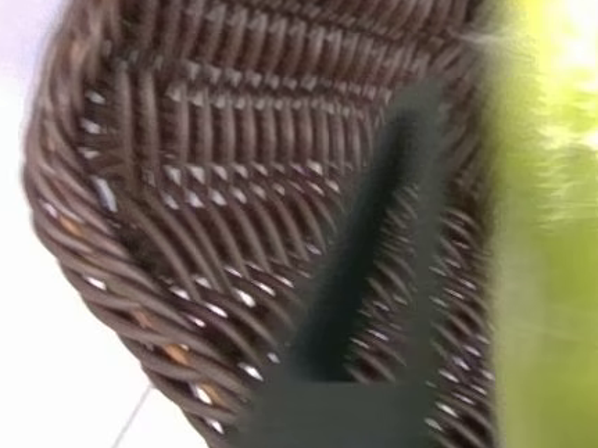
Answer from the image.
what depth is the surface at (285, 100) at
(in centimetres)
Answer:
22.9 centimetres
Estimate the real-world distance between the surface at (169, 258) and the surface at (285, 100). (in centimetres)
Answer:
5.2 centimetres
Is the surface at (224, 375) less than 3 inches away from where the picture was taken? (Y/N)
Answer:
N
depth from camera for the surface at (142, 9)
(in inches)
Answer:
7.6 inches
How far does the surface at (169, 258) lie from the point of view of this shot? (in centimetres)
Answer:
20.1 centimetres
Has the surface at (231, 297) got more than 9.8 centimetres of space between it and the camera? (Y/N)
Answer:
Y
